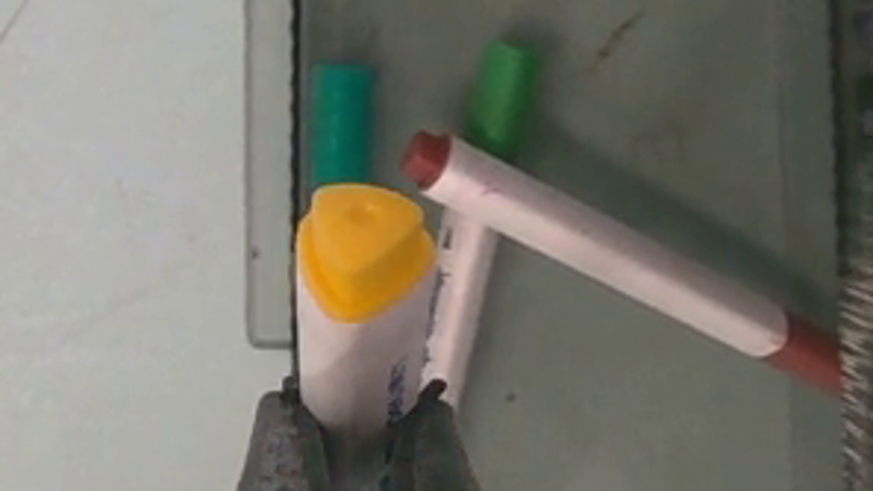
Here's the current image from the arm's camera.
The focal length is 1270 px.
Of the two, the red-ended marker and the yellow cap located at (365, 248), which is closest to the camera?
The yellow cap

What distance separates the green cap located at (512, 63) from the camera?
0.269m

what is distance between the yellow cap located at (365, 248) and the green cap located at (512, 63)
0.165m

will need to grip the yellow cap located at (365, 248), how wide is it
0.012m

